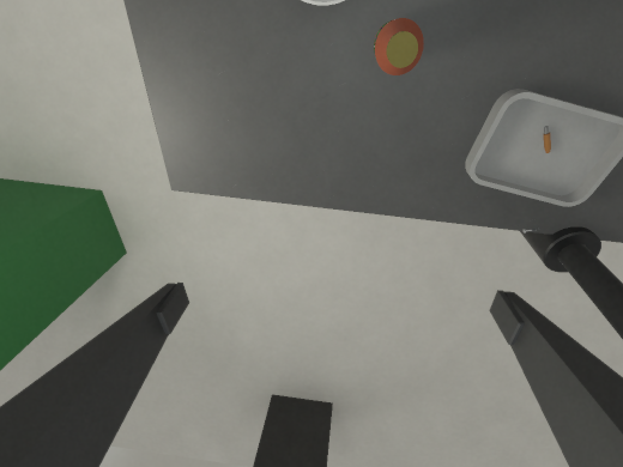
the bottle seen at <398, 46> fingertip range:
30.1 cm
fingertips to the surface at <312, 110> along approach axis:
43.3 cm
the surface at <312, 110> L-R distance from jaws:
4.5 cm to the left
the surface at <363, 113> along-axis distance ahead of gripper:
42.8 cm
